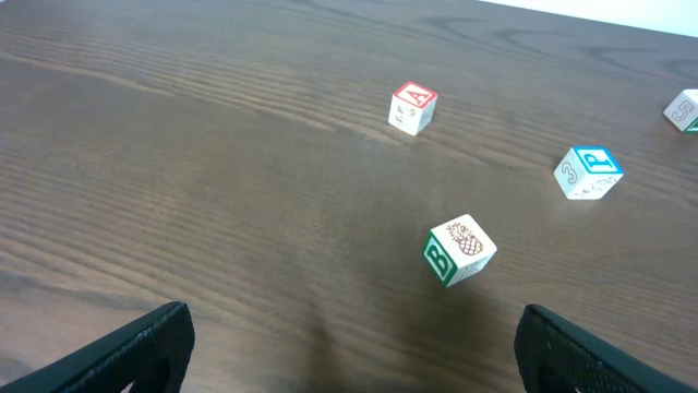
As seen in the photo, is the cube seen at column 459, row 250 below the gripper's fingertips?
no
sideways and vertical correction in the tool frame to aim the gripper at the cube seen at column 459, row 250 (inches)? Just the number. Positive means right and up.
(2.5, -1.9)
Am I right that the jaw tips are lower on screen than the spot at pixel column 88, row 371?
no
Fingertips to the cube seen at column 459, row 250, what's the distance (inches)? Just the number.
5.2
